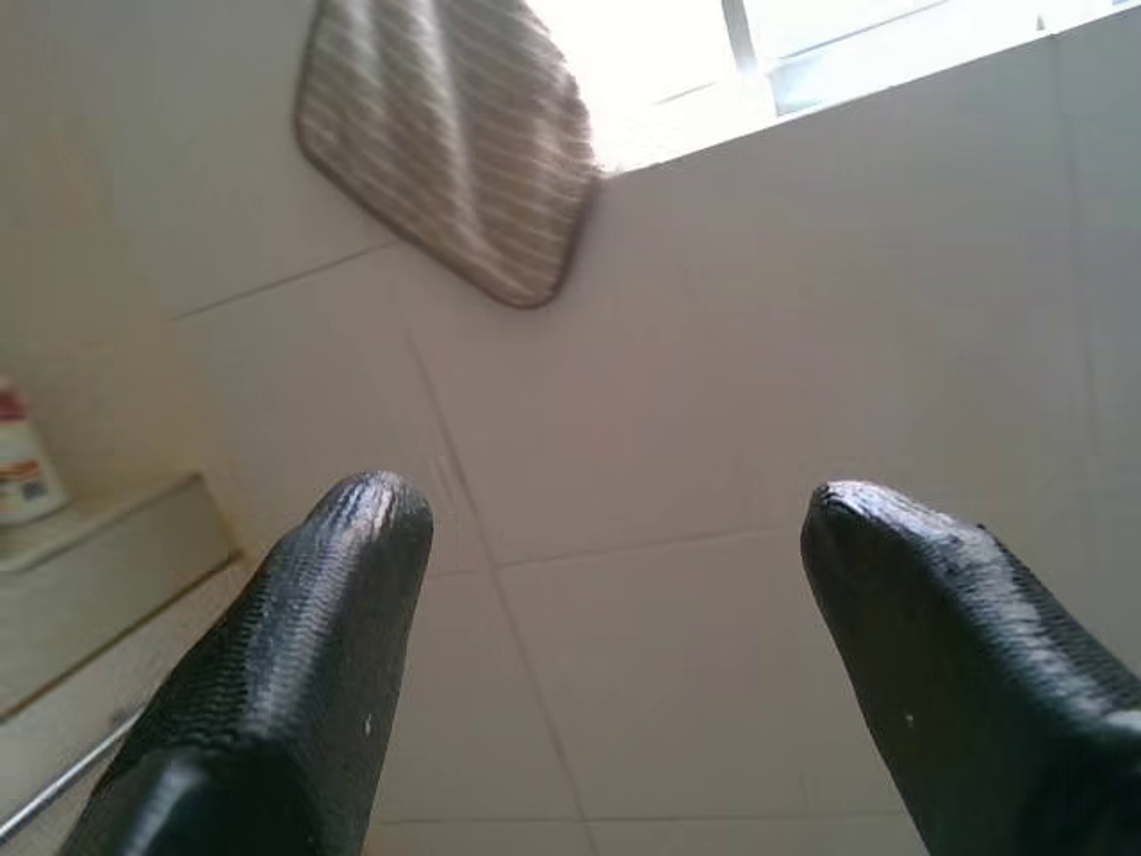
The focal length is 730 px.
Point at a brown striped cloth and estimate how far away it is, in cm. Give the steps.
Location: (441, 111)
Edge pixels: (305, 153), (592, 153)
Apparent size = 592 − 305 = 287 px
Actual size ≈ 17.5 cm
Distance = focal length × actual size / apparent size = 730 × 17.5 / 287 = 44.5 cm
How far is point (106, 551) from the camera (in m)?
0.50
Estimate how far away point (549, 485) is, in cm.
49.5
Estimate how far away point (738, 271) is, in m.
0.41
